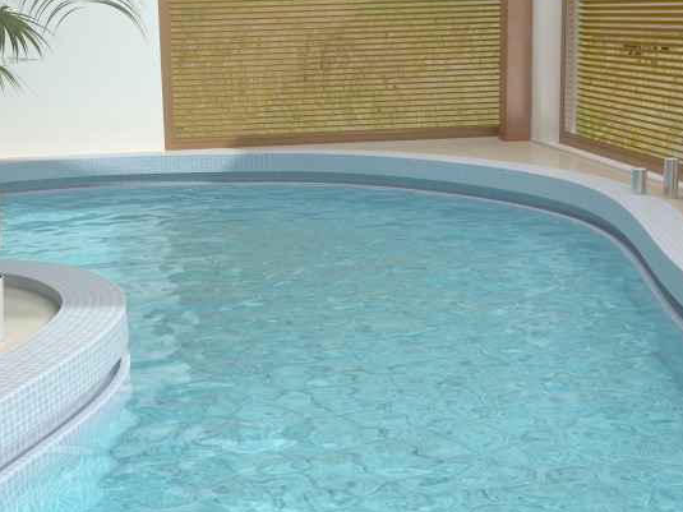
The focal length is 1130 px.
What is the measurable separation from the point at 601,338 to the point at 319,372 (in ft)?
5.46

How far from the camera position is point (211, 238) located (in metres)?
9.46

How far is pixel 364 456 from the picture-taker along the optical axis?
4.83 m

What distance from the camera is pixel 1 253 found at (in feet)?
29.5

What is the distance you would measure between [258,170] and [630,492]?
8.33 metres

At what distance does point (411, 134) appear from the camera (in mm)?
13748

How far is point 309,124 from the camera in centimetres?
2108

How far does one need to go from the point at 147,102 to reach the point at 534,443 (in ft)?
29.4

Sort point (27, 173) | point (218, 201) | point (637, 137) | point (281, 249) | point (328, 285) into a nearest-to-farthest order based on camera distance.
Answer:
1. point (328, 285)
2. point (281, 249)
3. point (218, 201)
4. point (27, 173)
5. point (637, 137)

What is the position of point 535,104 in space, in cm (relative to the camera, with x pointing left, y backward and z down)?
(-224, -1328, -177)

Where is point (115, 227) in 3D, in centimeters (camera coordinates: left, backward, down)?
(202, -998, -25)

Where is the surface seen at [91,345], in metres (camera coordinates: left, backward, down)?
(1.19, -5.33, 0.43)

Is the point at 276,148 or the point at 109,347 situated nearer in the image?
the point at 109,347

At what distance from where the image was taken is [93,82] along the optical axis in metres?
12.8

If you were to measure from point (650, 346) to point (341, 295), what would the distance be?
6.80 feet

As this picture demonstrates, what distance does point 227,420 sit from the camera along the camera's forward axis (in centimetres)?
526

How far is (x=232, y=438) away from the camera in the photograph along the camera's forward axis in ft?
16.5

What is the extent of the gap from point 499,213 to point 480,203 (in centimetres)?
56

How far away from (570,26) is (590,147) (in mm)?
1506

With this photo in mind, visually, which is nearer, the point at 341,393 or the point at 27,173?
the point at 341,393

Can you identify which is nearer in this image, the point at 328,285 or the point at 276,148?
the point at 328,285

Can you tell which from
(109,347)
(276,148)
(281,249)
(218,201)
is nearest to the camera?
(109,347)

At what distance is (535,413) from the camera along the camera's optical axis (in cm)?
533
